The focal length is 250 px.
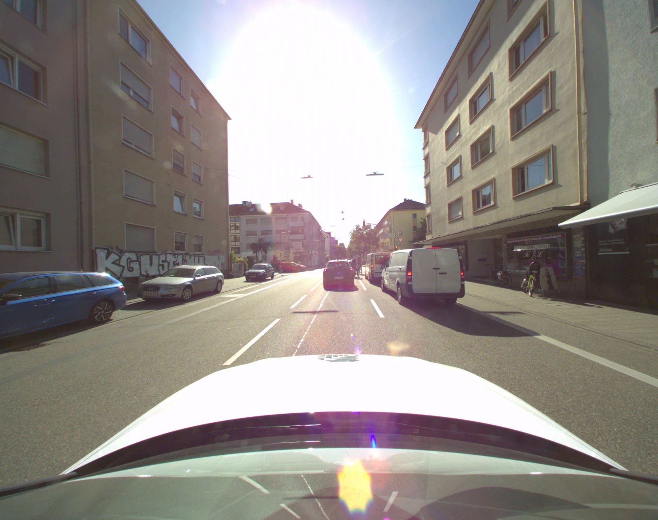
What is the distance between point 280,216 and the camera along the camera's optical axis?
5732 cm

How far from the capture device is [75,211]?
35.3ft

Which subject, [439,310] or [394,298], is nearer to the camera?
[439,310]

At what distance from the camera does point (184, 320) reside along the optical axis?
7151mm

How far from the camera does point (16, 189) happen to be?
29.1 feet

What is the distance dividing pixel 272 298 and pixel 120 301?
4.91m

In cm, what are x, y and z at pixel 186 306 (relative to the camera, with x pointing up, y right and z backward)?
(-172, -536, -966)

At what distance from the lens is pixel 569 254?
8633mm

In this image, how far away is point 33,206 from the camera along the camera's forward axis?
9.34 m

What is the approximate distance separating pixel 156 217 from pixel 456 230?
64.2ft

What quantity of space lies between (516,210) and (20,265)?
19.6 m

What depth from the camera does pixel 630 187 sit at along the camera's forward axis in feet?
22.1

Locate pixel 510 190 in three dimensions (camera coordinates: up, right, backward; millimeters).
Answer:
(3278, 8688, -11803)

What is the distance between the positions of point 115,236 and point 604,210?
18424 millimetres

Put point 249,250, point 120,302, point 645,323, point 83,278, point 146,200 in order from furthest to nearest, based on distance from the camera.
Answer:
point 249,250, point 146,200, point 120,302, point 83,278, point 645,323

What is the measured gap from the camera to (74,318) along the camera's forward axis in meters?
6.47

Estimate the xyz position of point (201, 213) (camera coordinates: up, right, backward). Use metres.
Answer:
(3.63, -10.11, -20.30)

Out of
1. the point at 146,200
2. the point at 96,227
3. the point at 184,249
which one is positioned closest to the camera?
the point at 96,227

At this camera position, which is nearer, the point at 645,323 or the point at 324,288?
the point at 645,323

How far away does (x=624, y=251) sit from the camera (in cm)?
692

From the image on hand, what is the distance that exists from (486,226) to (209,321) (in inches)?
497

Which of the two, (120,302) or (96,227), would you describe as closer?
(120,302)

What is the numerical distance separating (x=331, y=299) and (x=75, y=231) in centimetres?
1104
